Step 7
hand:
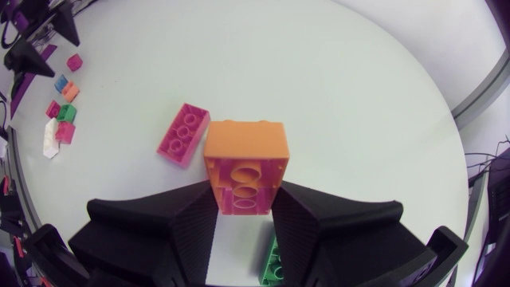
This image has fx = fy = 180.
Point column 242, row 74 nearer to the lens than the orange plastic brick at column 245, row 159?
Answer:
no
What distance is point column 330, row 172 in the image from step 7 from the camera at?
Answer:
0.190 m
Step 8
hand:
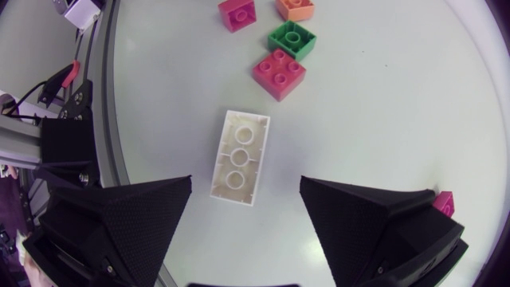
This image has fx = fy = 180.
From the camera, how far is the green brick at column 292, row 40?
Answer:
0.144 m
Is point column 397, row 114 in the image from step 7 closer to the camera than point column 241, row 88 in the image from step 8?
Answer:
no
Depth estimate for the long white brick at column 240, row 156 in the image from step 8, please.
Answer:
0.127 m
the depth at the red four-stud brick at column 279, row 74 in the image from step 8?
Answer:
0.132 m
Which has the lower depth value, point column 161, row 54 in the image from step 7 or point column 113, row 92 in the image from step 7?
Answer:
point column 113, row 92 in the image from step 7
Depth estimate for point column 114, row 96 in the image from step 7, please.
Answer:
0.218 m
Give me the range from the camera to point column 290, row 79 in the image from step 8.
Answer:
0.133 m
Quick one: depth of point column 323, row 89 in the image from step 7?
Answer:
0.240 m
